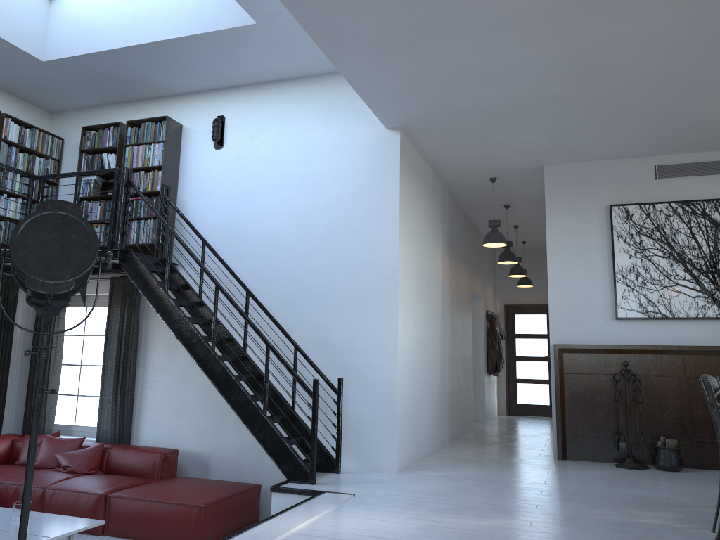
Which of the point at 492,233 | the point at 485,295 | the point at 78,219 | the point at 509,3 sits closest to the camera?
the point at 78,219

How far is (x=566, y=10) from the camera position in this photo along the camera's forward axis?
4146 millimetres

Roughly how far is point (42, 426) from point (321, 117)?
462 cm

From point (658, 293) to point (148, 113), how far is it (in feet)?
20.0

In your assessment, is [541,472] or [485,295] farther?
[485,295]

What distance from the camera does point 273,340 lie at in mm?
6315

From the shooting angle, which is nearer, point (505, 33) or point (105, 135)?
point (505, 33)

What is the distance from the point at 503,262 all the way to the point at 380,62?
5039 mm

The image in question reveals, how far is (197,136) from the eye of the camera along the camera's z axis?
7096 millimetres

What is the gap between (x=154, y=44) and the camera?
20.1ft

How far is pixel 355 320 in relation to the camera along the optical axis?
6061mm

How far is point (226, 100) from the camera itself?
705cm

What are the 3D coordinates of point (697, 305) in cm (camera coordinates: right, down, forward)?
(353, 63, 650)

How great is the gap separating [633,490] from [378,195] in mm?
3417

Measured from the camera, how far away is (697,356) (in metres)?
6.42

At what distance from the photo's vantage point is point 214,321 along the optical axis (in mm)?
5593

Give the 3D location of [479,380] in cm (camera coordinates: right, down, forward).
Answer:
(209, 238, 1093)

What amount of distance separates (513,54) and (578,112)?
1.39m

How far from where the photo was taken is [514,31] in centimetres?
441

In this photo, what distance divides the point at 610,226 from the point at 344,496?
4.30 m

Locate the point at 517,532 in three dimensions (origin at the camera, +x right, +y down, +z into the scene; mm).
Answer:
(940, 1720, 3727)

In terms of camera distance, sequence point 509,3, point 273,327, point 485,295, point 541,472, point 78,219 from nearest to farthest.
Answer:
point 78,219 → point 509,3 → point 541,472 → point 273,327 → point 485,295

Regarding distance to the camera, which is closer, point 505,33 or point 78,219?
point 78,219
